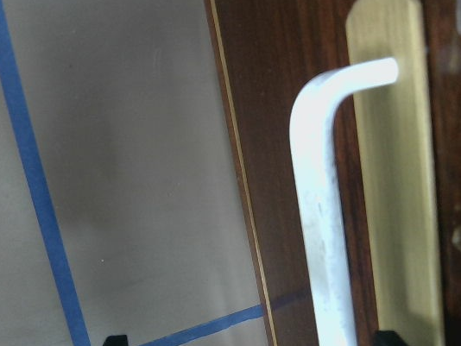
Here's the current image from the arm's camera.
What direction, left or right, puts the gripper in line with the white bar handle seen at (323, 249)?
right
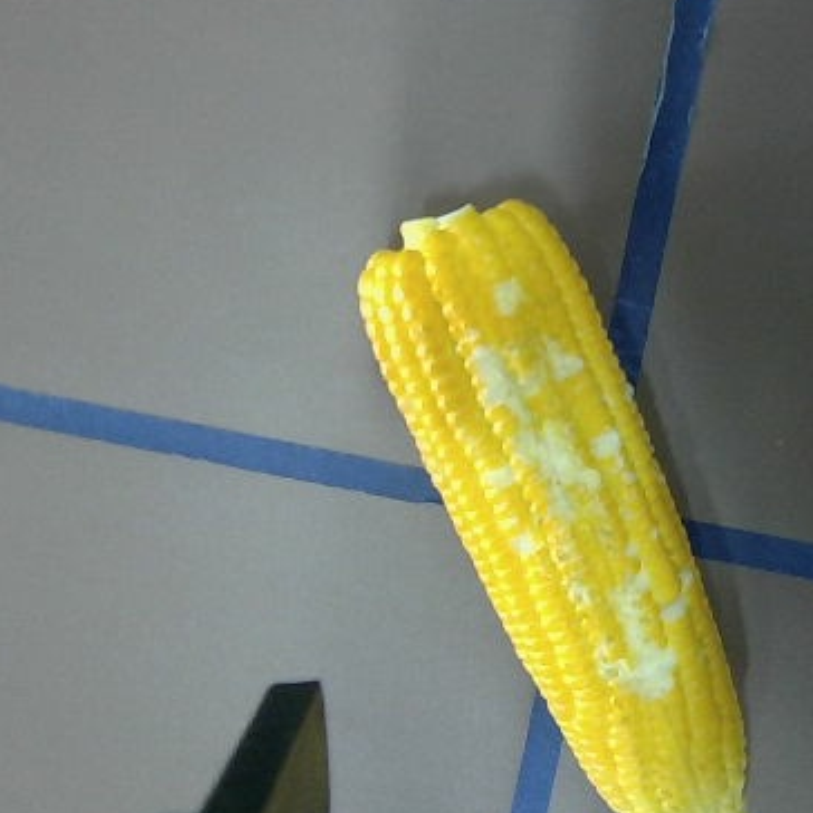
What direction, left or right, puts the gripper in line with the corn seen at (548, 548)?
left
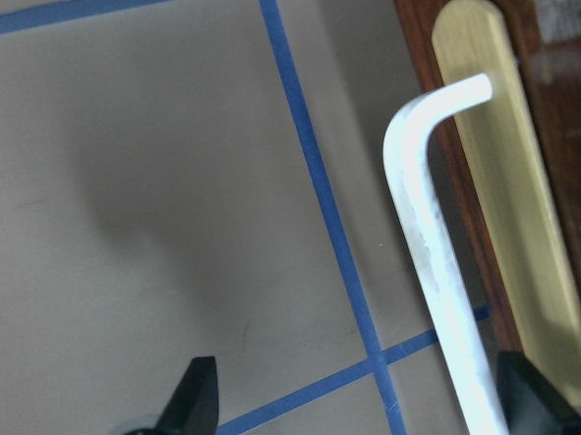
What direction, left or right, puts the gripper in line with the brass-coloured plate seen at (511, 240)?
right
